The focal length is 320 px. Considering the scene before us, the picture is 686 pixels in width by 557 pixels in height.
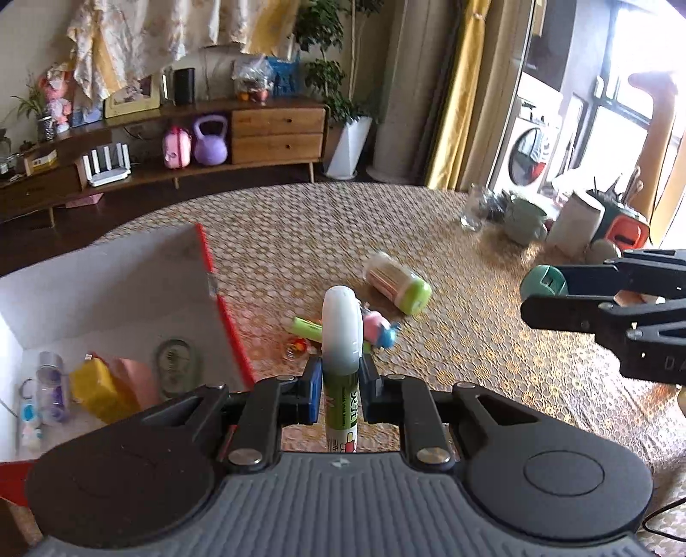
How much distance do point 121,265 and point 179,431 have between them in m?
0.29

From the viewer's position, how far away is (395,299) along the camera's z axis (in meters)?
0.38

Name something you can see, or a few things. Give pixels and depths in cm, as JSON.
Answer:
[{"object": "tabletop", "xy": [472, 351], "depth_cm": 35.8}, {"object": "glue stick", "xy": [341, 343], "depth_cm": 13.1}, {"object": "toothpick jar", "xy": [397, 285], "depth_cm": 37.7}]

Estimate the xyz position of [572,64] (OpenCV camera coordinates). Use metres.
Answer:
(1.841, -1.750, 1.556)

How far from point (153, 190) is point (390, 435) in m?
1.90

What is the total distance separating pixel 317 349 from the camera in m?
0.33

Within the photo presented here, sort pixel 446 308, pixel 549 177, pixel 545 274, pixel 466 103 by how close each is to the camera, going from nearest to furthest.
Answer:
pixel 545 274 → pixel 446 308 → pixel 466 103 → pixel 549 177

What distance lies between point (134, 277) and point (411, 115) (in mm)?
1812

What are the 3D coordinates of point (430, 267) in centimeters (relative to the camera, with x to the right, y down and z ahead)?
(13.8, -2.8, 47.9)

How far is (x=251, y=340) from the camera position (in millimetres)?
335

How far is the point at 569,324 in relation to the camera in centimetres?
12.3

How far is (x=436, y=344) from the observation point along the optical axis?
36.1cm

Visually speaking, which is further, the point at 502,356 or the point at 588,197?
the point at 588,197

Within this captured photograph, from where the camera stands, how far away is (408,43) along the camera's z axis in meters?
1.41

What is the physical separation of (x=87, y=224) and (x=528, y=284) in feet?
6.16

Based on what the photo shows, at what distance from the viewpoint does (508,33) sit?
118.6cm

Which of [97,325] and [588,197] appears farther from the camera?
[588,197]

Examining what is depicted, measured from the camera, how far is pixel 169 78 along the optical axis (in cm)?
131.5
